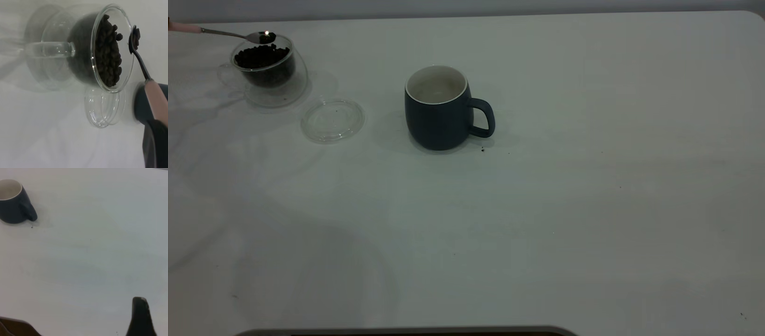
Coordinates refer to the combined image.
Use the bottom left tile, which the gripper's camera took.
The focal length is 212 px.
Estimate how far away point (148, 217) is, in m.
0.62
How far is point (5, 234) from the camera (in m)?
0.56
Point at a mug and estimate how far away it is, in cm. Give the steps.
Location: (12, 201)
Endpoints: (16, 180), (16, 223)
Span in pixels = 223 - 180 = 43 px
True span ≈ 10.9 cm
Depth = focal length × true span / span in pixels = 212 × 10.9 / 43 = 53.7 cm
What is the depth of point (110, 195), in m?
0.66
